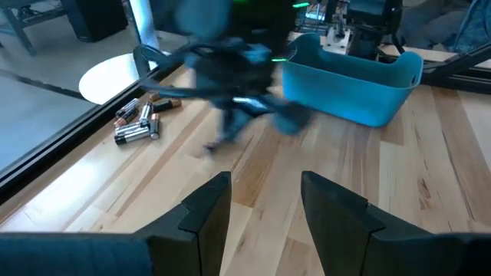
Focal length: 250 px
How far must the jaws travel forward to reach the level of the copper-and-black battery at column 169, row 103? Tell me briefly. I'd say 31.8 centimetres.
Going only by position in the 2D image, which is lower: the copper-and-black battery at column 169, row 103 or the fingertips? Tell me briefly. The fingertips are lower in the 2D image.
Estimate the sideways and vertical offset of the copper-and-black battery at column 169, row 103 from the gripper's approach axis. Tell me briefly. Move 14.2 centimetres to the left and 3.0 centimetres down.
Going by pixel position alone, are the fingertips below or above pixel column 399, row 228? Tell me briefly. The fingertips appear above pixel column 399, row 228 in the image.
